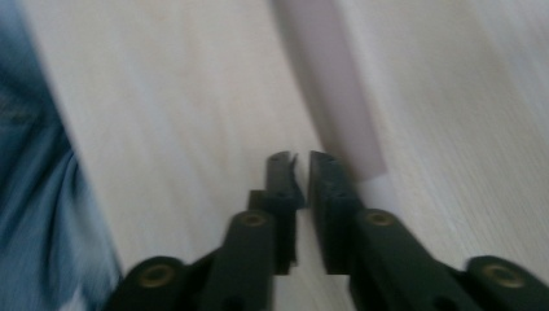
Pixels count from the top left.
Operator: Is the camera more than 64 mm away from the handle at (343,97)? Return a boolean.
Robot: True
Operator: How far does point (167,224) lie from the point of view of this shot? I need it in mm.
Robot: The camera is 132 mm from point (167,224).
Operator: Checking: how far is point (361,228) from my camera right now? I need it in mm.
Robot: Somewhere near 66 mm.
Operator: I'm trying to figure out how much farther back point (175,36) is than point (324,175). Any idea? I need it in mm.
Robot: About 46 mm further away.
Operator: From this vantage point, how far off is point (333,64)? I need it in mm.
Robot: 126 mm.
